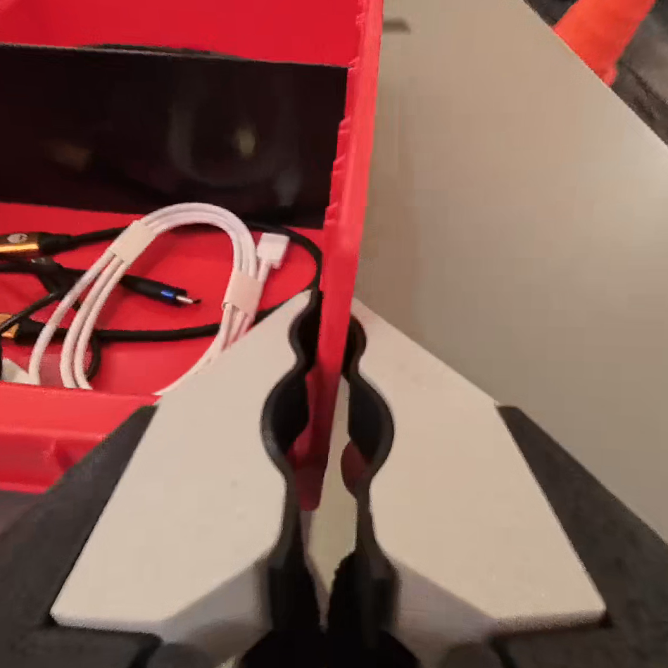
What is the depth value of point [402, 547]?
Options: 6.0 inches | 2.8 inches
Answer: 2.8 inches
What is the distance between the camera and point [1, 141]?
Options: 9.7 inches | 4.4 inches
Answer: 9.7 inches
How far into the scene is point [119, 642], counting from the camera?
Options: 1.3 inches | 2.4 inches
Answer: 2.4 inches
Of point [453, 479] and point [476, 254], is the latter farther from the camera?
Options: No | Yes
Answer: Yes
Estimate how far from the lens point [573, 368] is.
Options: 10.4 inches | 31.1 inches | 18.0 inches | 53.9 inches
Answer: 10.4 inches
